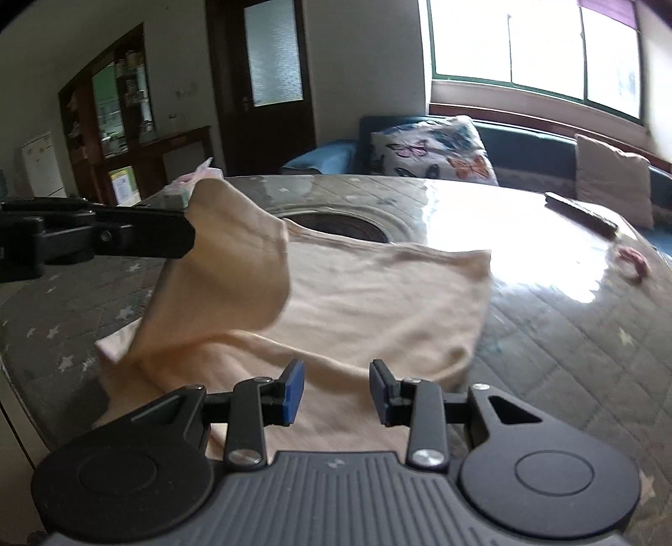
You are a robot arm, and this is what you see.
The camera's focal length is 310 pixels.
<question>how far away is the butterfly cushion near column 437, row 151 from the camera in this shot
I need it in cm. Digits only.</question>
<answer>143.9</answer>
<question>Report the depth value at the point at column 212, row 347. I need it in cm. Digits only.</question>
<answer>22.5</answer>
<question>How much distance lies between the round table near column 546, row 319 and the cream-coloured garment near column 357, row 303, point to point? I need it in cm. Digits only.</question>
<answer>18.2</answer>
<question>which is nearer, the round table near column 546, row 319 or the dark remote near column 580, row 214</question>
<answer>round table</answer>
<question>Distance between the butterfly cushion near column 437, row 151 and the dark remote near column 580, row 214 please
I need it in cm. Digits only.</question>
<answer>117.0</answer>
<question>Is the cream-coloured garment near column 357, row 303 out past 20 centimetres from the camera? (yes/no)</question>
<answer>Yes.</answer>
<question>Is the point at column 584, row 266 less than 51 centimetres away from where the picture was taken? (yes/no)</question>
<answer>Yes.</answer>
